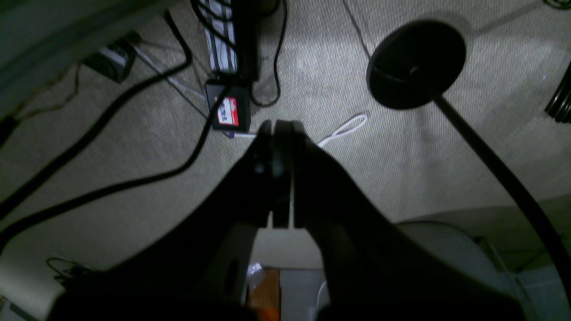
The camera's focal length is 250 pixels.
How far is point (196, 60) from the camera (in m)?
0.60
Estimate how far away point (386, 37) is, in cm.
54.5
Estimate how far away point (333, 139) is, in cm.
76.5
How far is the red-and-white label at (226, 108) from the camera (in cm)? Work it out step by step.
Physical size: about 7.0 cm
Endpoints: (226, 97), (228, 124)
Size in pixels = sqrt((228 - 226)^2 + (124 - 97)^2) = 27 px
Distance from the camera = focal length * physical size / size in pixels = 250 * 7.0 / 27 = 64.8 cm
